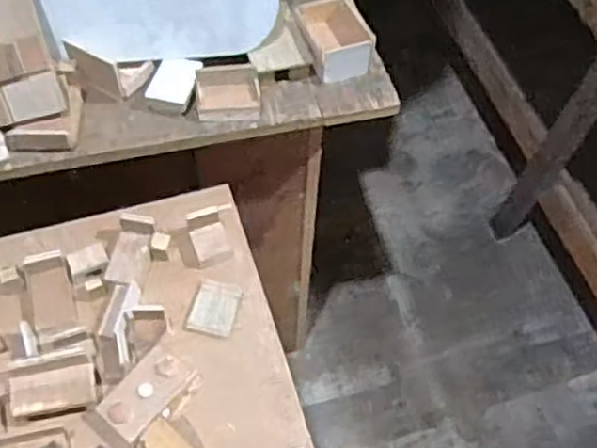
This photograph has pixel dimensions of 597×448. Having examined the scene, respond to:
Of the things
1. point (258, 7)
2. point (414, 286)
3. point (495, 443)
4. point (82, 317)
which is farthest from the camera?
point (414, 286)

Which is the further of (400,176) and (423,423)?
(400,176)

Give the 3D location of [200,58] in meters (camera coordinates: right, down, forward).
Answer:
(-0.114, -0.192, 0.795)

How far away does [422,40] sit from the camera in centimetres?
190.9

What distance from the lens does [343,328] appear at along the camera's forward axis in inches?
59.59

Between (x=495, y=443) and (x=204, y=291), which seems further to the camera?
(x=495, y=443)

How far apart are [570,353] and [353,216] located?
1.783ft

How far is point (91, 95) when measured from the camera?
30.53 inches

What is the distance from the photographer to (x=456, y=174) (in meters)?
1.823

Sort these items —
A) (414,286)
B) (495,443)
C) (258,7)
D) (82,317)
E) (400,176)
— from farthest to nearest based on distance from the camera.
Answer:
1. (400,176)
2. (414,286)
3. (495,443)
4. (258,7)
5. (82,317)

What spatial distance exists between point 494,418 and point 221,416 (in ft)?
3.008

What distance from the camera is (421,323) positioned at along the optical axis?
4.930ft

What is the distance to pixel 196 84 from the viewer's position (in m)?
0.767

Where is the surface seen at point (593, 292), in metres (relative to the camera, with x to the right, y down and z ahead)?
(0.590, 0.136, 1.431)

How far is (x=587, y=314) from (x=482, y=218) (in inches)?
13.21

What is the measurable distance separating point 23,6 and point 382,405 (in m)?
1.037

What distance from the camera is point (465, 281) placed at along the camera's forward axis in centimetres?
157.7

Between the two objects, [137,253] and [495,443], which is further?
[495,443]

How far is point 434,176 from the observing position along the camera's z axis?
5.940 feet

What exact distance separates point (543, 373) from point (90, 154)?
1095 mm

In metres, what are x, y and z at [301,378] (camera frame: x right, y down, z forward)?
(0.005, 0.318, 1.434)

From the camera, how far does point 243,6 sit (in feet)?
2.495

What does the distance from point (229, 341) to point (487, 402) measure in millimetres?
907
